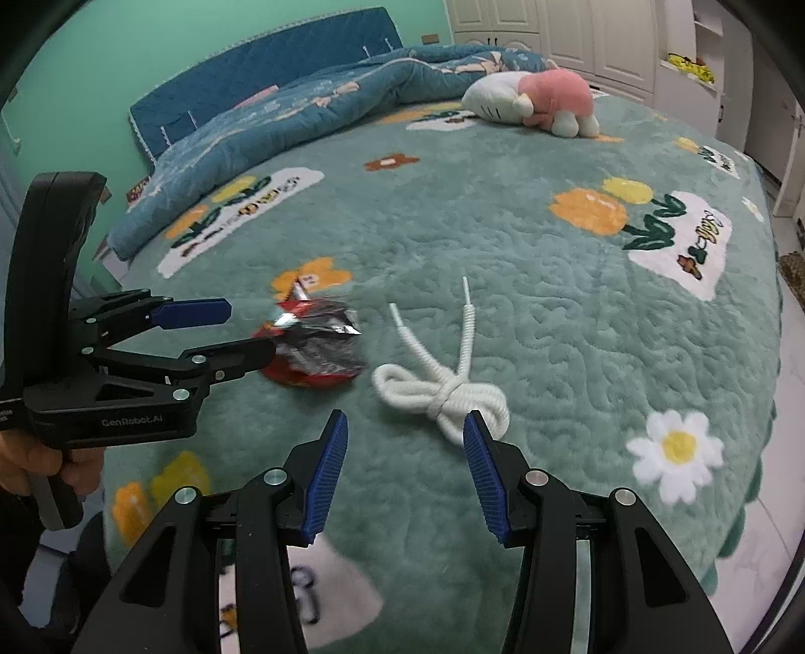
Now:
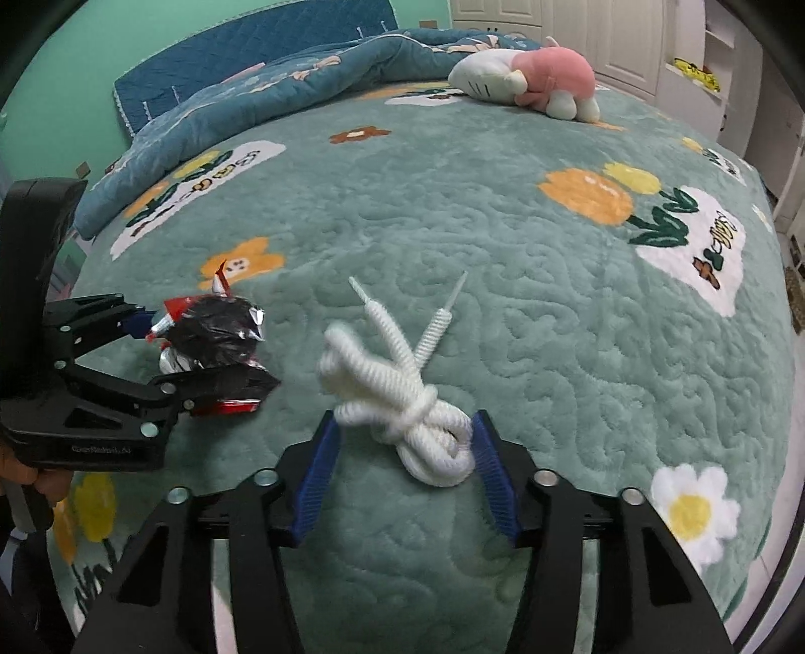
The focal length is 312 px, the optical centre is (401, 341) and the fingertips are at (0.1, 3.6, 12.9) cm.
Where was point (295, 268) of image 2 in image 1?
[366, 281]
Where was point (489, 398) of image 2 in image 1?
[523, 364]
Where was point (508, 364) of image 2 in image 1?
[535, 340]
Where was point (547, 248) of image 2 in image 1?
[558, 259]
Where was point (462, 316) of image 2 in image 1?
[500, 310]
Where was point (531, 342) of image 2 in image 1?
[549, 325]
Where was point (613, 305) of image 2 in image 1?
[607, 298]
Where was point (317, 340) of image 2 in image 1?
[393, 335]
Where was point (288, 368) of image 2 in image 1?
[370, 356]
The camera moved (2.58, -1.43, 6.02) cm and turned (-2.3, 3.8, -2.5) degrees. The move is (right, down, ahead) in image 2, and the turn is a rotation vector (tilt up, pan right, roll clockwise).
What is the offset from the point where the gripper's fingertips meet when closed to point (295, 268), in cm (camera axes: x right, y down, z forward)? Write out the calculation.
Same point in image 1: (366, 281)
Lens distortion: too large to triangulate
Depth: about 20.3 cm
Right of the camera: about -7.4 cm
Down from the camera: about -5.0 cm
Offset = (right, down, depth) - fingertips = (-7.4, -5.0, 20.3) - (0.1, 3.6, 12.9) = (-7.5, -8.6, 7.4) cm
Between the fingers? no
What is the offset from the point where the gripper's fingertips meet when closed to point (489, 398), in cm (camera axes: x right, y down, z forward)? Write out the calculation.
Same point in image 1: (523, 364)
Lens distortion: small
Corrected for the turn = (523, 364) rotated by (2.3, -3.8, 2.5) degrees = (499, 356)
Disparity in y = 356 - 398 = -42 px
Pixels from centre = 356 - 341 = 15 px
Depth = (focal length * move down - pixels from centre * move ahead) / disparity = (312 * (-1.43) - 15 * 6.02) / (-42) = (-446.16 - 90.3) / (-42) = -536.46 / (-42) = 12.8 cm
Right of the camera: about 3.8 cm
Down from the camera: about 2.5 cm
Offset = (right, down, depth) - fingertips = (3.8, 2.5, 12.8) - (0.1, 3.6, 12.9) = (3.7, -1.1, -0.1) cm
Between the fingers? maybe
